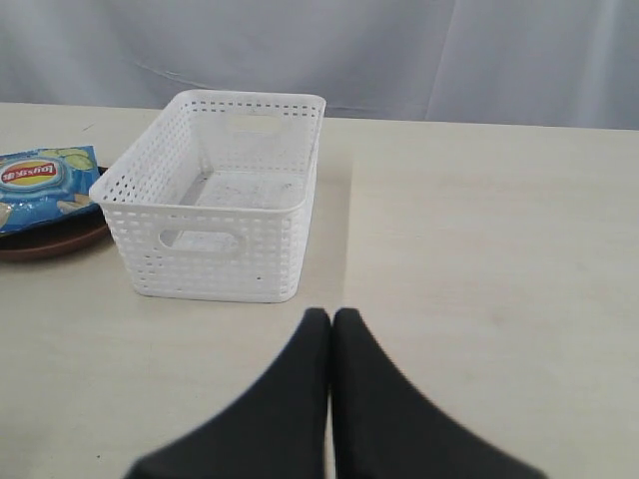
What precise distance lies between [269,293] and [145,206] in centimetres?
11.1

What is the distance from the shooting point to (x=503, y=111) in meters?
1.00

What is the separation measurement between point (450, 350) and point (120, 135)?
48.5 centimetres

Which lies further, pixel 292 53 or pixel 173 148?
pixel 292 53

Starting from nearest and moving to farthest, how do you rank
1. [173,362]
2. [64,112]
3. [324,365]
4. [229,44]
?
1. [324,365]
2. [173,362]
3. [64,112]
4. [229,44]

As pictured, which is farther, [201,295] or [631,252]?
[631,252]

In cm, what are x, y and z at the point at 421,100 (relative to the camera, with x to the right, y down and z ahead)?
(22.1, -25.8, 105.7)

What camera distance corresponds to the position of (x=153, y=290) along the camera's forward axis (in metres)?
0.38

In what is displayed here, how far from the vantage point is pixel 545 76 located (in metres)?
0.94

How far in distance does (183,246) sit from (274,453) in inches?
15.63

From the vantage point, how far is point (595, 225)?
476 mm

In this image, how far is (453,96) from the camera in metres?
1.02

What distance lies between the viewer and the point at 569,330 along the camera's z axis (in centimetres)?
36.4

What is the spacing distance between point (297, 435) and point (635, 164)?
0.64 m

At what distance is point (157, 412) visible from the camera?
0.996 feet

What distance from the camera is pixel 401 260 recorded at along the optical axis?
0.43 m

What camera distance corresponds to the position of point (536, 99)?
97.2 centimetres

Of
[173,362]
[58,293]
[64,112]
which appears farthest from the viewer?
[64,112]

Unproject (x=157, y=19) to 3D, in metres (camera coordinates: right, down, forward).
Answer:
(-0.327, -0.408, 1.007)

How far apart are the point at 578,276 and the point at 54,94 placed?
112.0cm

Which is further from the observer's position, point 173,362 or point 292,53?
point 292,53

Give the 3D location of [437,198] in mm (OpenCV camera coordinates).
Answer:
(124, -23, 513)

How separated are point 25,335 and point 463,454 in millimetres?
374
